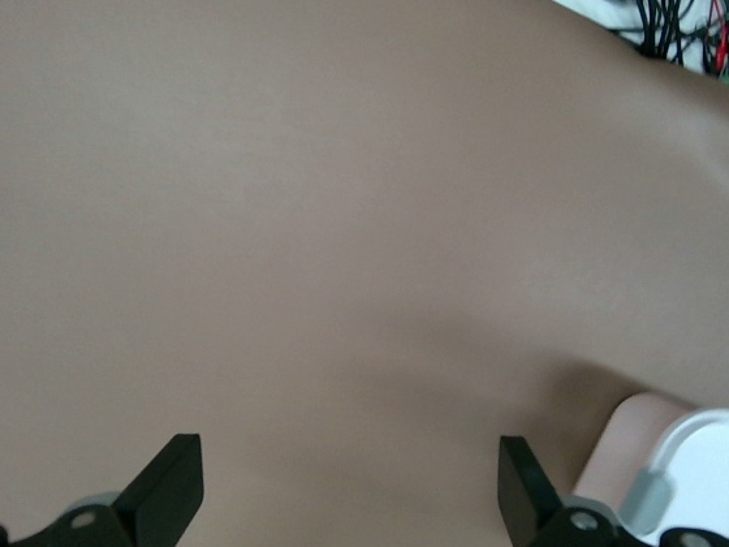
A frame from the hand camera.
Input: Estimate how far from the lens the surface at (314, 459) is. Give it in centimeters.
Output: 64.0
Input: Estimate how far from the lens the surface at (229, 196) is. Give it in centimeters.
Output: 61.1
Input: Estimate how far from the lens the surface at (672, 233) is. Give it in centimeters.
Output: 62.7
Input: Estimate how far from the lens the surface at (641, 509) is. Give it in centimeters.
Output: 48.8
